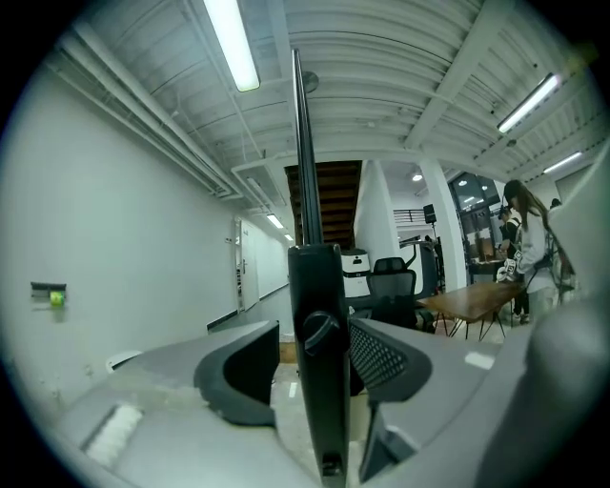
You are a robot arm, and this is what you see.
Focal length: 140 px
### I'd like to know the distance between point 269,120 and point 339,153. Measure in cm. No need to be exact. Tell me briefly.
Roughly 103 cm.

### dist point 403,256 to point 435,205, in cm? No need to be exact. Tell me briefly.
Estimated: 94 cm.

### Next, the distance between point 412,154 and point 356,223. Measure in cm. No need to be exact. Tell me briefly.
Around 171 cm, point to point.

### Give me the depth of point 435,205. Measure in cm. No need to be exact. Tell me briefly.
172 cm or so.

